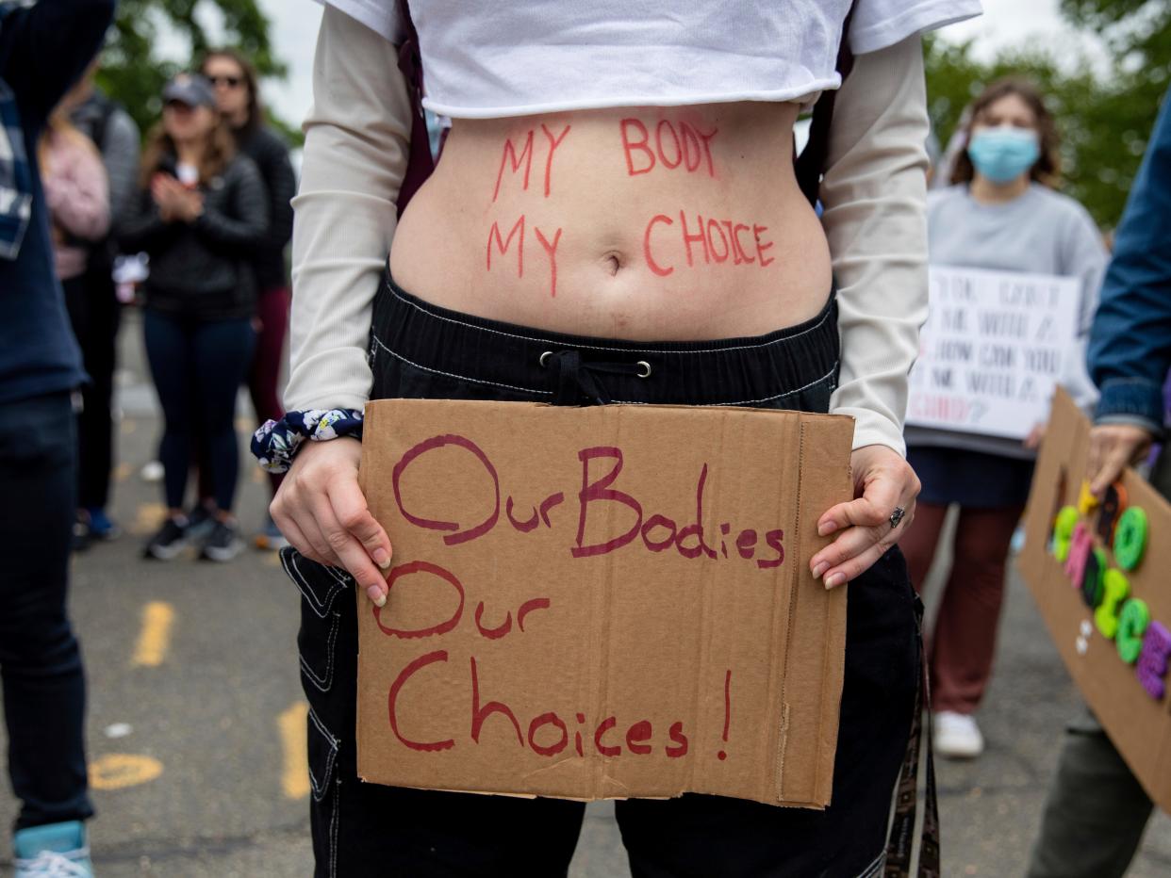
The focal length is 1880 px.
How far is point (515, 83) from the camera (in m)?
1.923
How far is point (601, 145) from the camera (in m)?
1.921
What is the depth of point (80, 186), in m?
4.211
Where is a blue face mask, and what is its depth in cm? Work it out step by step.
Pixel: (1004, 153)
Edge pixels: (968, 155), (1040, 149)
Apparent size = √((1040 − 968)² + (155 − 149)²) = 72 px
True size ≈ 14.0 cm
Depth = focal length × true size / apparent size = 1880 × 14.0 / 72 = 365.6 cm
